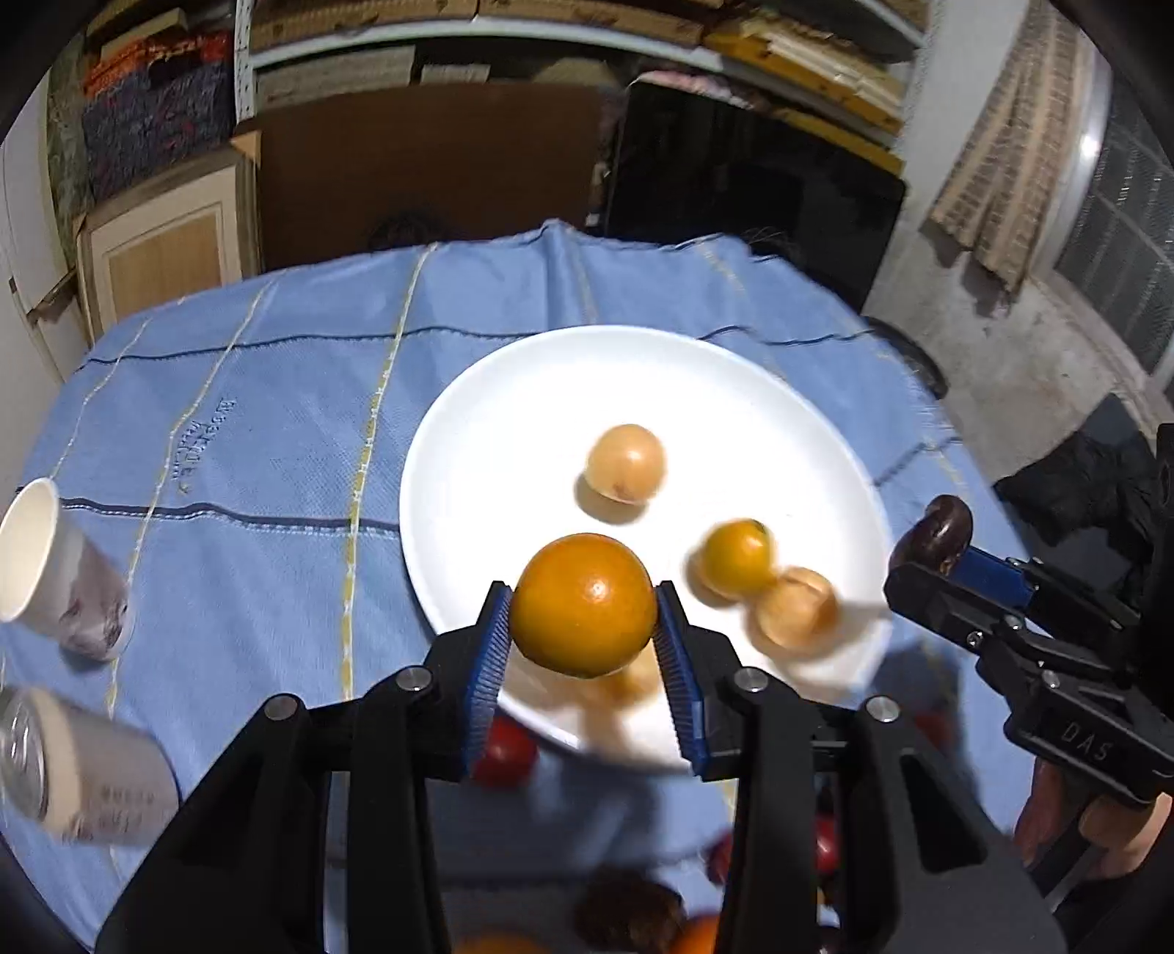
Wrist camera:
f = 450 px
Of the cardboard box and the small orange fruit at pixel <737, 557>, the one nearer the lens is the small orange fruit.
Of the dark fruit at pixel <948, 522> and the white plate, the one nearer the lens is the dark fruit.
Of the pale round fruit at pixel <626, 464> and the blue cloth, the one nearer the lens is the pale round fruit.
